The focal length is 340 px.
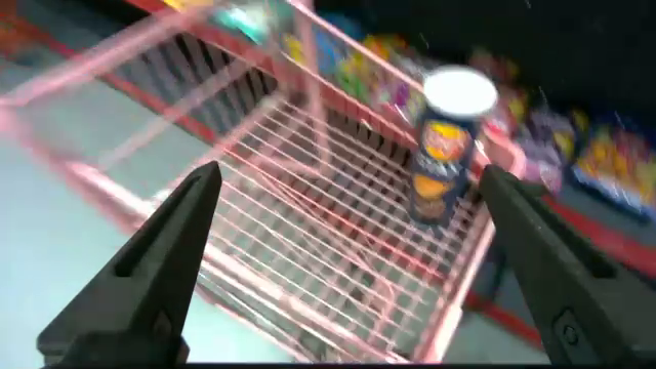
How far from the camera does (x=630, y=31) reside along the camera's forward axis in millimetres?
626

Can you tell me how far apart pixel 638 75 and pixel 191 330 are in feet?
3.815

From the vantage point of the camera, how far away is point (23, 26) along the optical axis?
58.76 inches

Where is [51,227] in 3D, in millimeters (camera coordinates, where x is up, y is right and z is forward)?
(-112, -912, 1088)

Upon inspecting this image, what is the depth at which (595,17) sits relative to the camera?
25.15 inches

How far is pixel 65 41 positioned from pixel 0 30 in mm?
298

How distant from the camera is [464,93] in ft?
1.146

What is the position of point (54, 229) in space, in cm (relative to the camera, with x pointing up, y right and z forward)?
(-11.9, -90.1, 108.8)

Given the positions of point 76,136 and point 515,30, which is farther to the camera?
point 76,136

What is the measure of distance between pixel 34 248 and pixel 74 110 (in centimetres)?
61.6

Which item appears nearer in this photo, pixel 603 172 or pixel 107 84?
pixel 603 172

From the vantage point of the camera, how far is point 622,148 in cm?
69.8

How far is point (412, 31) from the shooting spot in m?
0.849

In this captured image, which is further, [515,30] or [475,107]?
[515,30]

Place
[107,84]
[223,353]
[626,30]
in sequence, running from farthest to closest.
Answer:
[107,84] > [223,353] > [626,30]

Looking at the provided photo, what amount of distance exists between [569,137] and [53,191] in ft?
5.125

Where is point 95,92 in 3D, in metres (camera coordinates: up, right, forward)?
(0.431, -0.998, 1.414)

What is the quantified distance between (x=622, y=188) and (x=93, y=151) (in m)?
1.623

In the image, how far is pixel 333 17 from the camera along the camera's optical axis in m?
0.911

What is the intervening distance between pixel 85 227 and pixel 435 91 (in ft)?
3.922

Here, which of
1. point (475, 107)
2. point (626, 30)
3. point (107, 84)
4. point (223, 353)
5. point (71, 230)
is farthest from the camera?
point (107, 84)

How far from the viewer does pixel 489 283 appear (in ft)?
3.177

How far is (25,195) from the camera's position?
1153 mm
